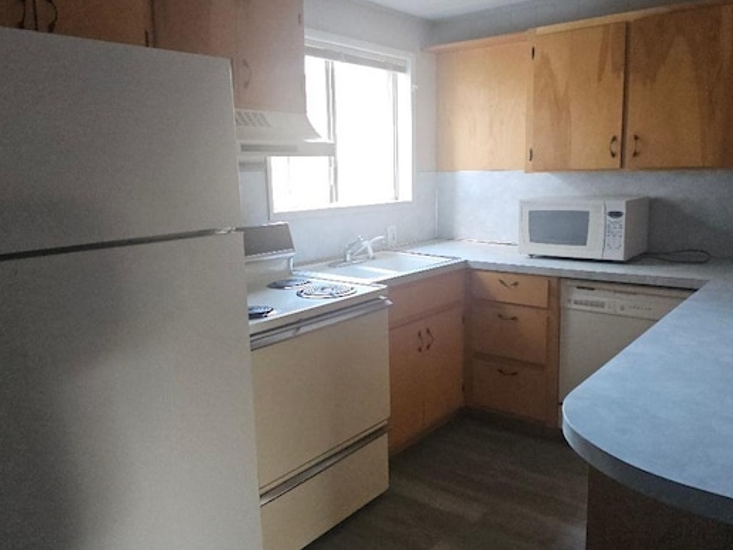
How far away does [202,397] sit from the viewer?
1663mm

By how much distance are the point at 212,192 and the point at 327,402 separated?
37.8 inches

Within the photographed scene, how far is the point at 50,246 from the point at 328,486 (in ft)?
4.60

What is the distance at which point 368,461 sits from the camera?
2.43 meters

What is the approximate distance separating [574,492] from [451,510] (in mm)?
571

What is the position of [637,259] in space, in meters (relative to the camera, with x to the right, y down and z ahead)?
(1.42, -0.08, 2.89)

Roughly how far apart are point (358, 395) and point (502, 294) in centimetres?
108

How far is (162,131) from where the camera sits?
1496mm

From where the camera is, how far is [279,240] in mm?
2671

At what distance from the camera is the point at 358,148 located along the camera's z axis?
11.0 feet

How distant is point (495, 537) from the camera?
7.29 ft

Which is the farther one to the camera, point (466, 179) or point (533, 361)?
point (466, 179)

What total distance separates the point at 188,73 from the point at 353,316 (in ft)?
3.59

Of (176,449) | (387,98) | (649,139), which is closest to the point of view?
(176,449)

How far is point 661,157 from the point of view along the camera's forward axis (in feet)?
8.95

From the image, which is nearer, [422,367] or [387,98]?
[422,367]

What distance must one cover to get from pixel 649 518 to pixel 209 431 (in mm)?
1184

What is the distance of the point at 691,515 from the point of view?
99 centimetres

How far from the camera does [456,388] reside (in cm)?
316

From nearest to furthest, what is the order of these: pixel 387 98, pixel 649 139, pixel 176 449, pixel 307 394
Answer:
pixel 176 449
pixel 307 394
pixel 649 139
pixel 387 98

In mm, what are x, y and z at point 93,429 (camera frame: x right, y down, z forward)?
(-660, 374, 1416)

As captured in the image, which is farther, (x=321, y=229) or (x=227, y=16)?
(x=321, y=229)

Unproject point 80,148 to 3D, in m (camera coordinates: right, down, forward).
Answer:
(-0.66, -0.29, 1.33)
